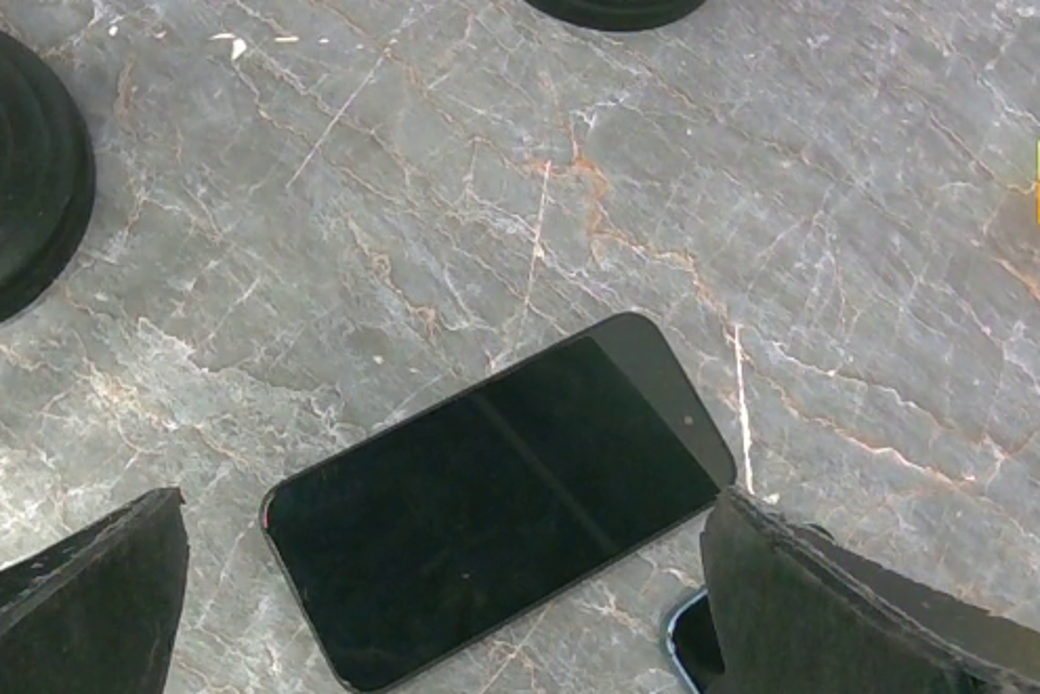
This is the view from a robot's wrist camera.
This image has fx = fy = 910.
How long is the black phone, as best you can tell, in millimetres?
146
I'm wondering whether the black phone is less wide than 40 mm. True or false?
false
